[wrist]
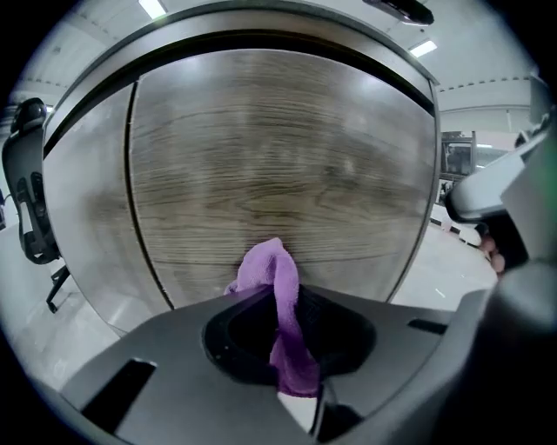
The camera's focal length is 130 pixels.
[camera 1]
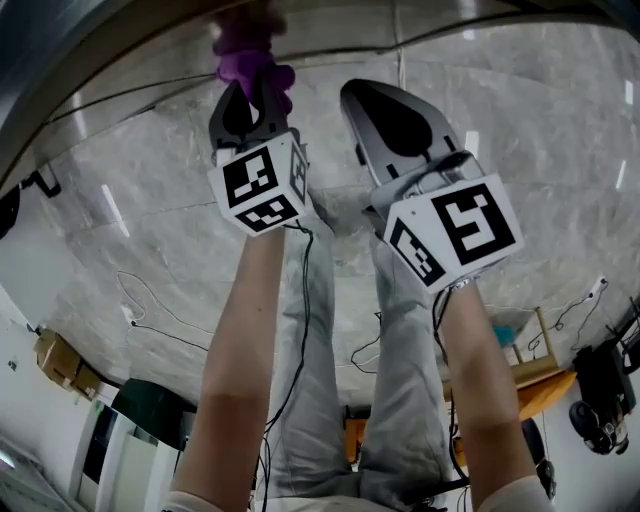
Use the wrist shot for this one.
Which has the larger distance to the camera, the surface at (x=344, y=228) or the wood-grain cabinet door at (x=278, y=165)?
The surface at (x=344, y=228).
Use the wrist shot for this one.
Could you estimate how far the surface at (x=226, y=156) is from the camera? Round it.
9 cm.
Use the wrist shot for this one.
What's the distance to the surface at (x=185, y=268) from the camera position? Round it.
12 cm.
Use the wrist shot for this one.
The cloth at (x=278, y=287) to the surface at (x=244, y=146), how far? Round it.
11 cm.
